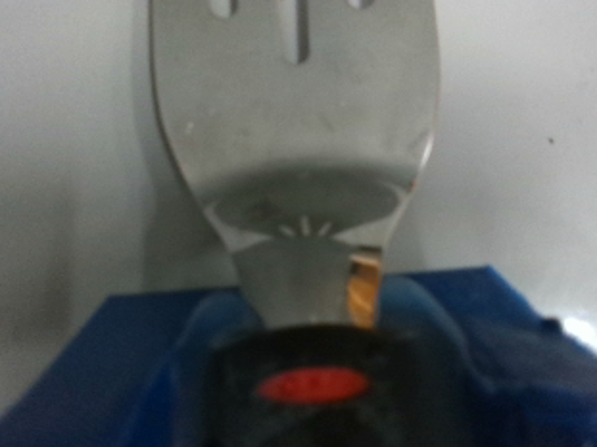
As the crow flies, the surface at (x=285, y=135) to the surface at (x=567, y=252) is 0.047m.
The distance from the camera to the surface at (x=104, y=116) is 0.092m.
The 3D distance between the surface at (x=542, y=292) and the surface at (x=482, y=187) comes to 0.018m.
